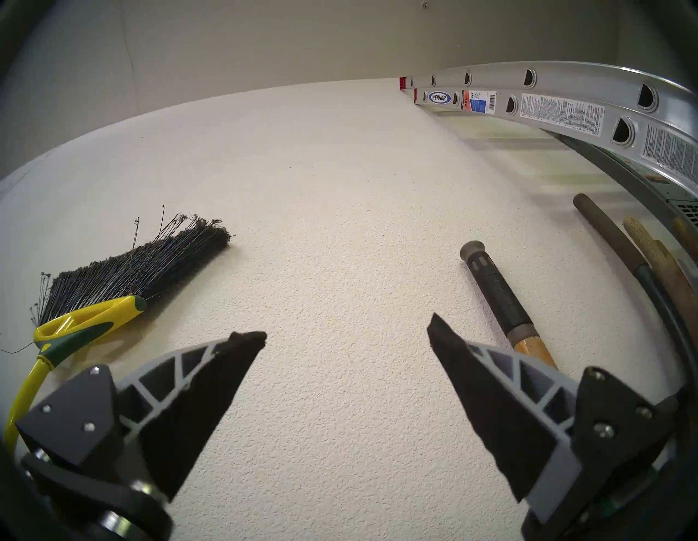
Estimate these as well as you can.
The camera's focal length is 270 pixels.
The range from the camera to the spot at pixel [402, 24] is 150.5 cm.
In the real scene, the spot at pixel [514, 164] and the ladder located at [566, 109] are separated by 31.3 cm, point to point.
From the viewpoint of this photo, the spot at pixel [514, 164] is 68.0 cm away.
The spot at pixel [194, 210] and the ladder located at [566, 109] differ in depth, and the closer of them is the ladder located at [566, 109].
Measured in 3D, the distance from the spot at pixel [380, 96] to the spot at pixel [587, 312] is 137.7 cm.
